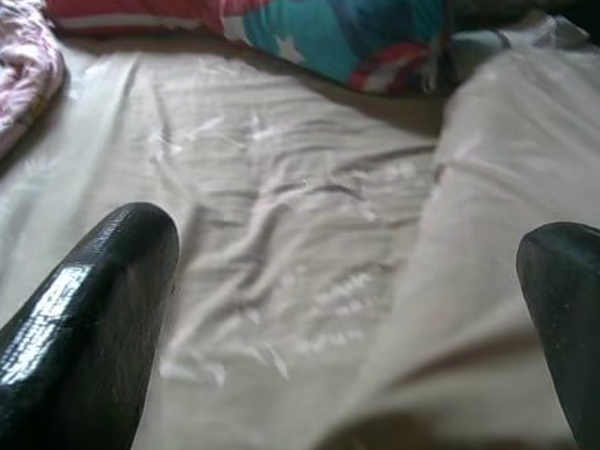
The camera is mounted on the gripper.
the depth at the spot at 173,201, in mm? ~693 mm
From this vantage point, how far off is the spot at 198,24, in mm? ~1021 mm
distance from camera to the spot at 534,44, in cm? ~81.7 cm
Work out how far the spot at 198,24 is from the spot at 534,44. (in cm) ~60.5 cm
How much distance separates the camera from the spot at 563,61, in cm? ~67.9 cm
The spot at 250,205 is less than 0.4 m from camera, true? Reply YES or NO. NO
